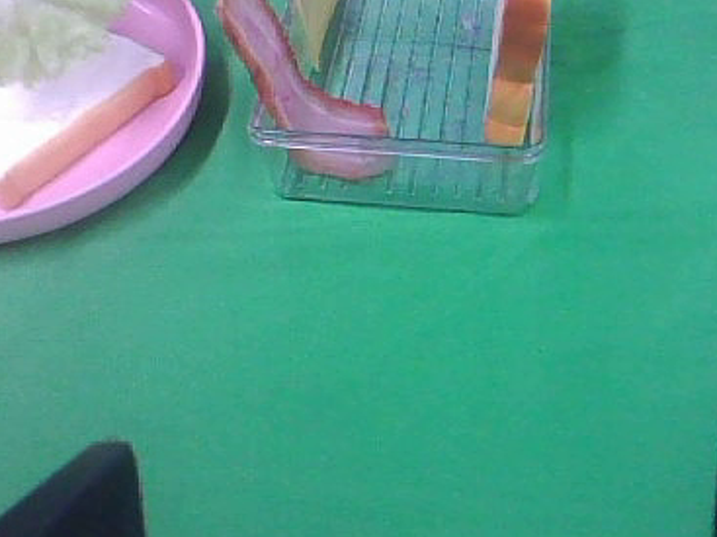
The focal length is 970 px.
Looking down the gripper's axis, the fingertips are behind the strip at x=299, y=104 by 34.8cm.
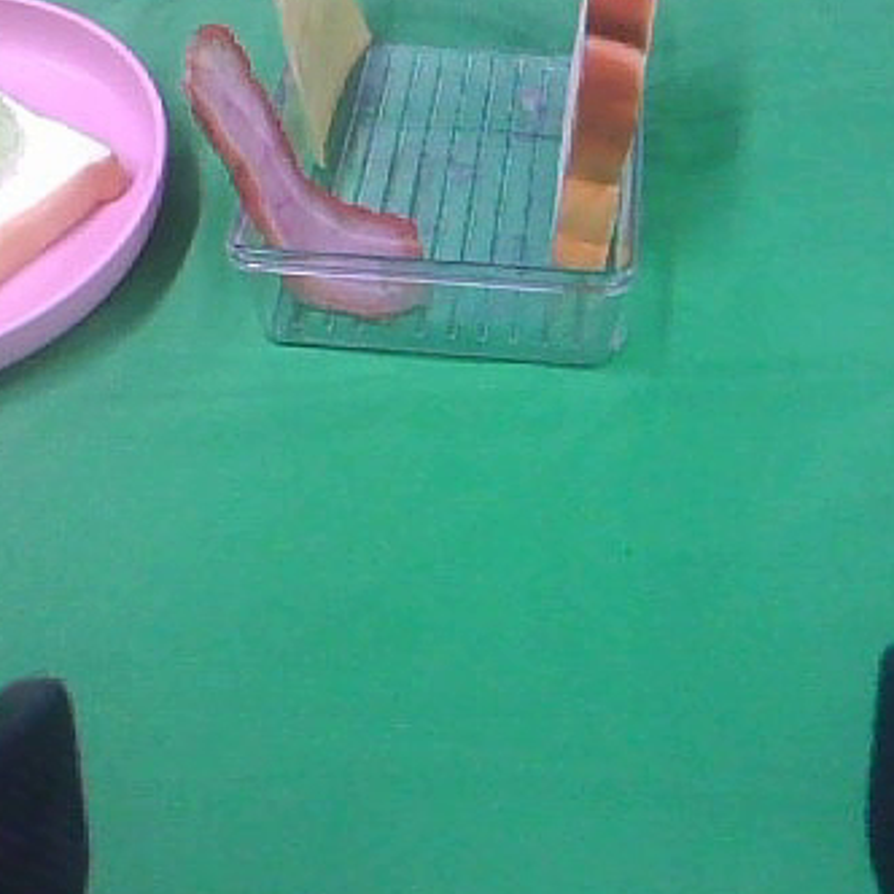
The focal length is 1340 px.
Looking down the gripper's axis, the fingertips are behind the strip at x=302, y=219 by 34.8cm.
